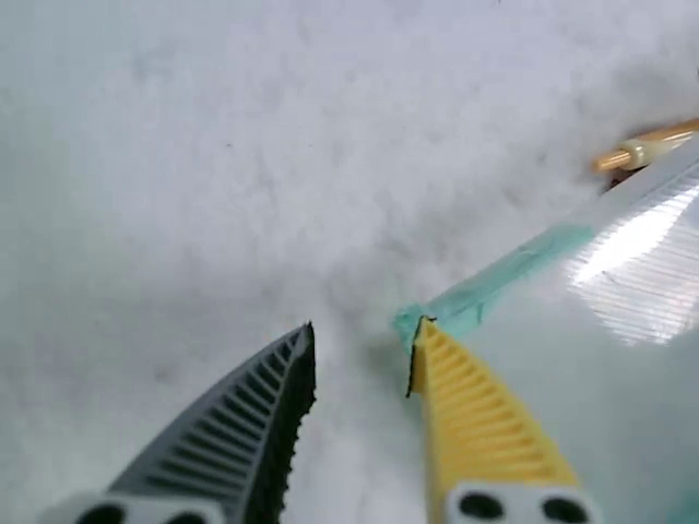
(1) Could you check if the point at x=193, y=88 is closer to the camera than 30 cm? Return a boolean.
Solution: True
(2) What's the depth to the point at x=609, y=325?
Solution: 17.6 cm
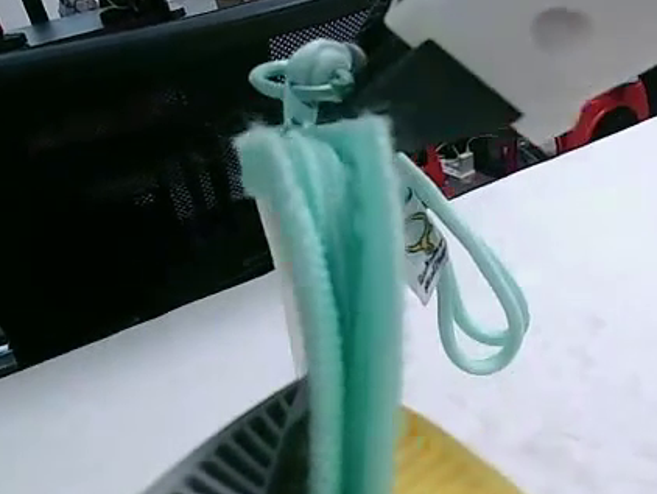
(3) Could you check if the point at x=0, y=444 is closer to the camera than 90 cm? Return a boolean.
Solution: True
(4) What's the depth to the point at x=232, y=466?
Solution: 10.9 cm
